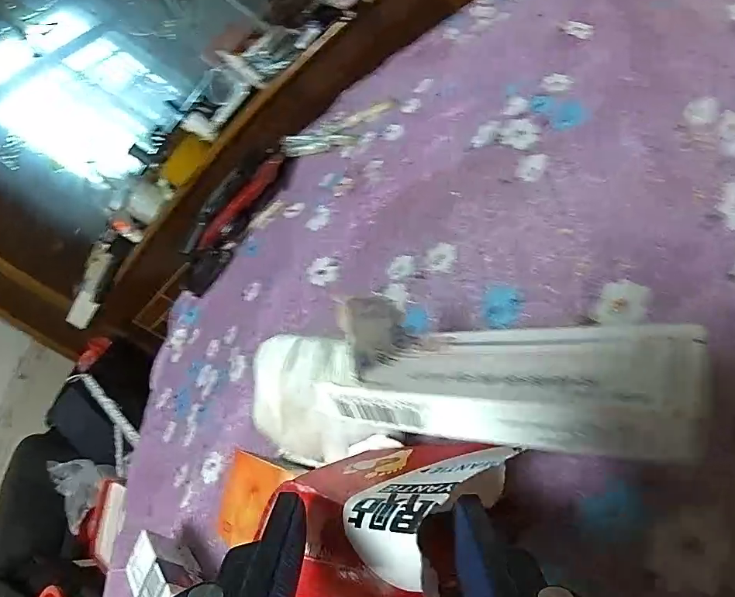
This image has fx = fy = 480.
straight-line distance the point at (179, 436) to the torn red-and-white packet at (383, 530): 34 centimeters
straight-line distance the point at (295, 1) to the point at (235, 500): 81 centimeters
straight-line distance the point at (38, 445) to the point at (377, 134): 133 centimeters
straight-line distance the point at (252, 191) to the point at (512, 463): 49 centimeters
